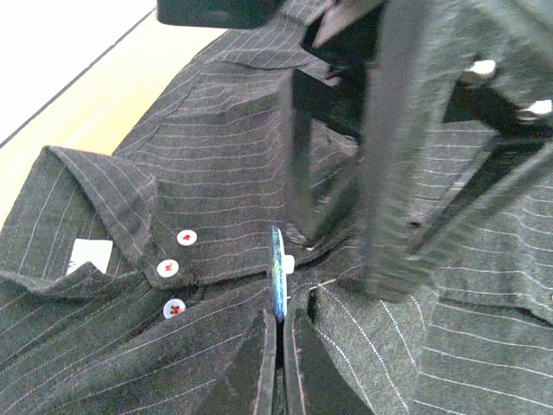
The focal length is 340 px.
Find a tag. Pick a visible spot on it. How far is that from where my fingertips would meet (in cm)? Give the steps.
Where the fingertips would meet: at (278, 332), depth ≈ 9.5 cm
Tag: at (87, 251), depth ≈ 19.6 cm
Forward = object depth - fingertip depth = 19.6 - 9.5 = 10.1 cm
Right of the fingertips ≈ -11.0 cm
Down from the fingertips ≈ -1.0 cm
Straight-line distance = √(forward² + right² + down²) = √(10.1² + (-11.0)² + (-1.0)²) = 15.0 cm
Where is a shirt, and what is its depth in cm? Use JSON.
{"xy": [91, 346], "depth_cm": 16.4}
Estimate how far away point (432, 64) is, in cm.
7.3
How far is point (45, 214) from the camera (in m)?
0.21
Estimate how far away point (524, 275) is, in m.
0.16
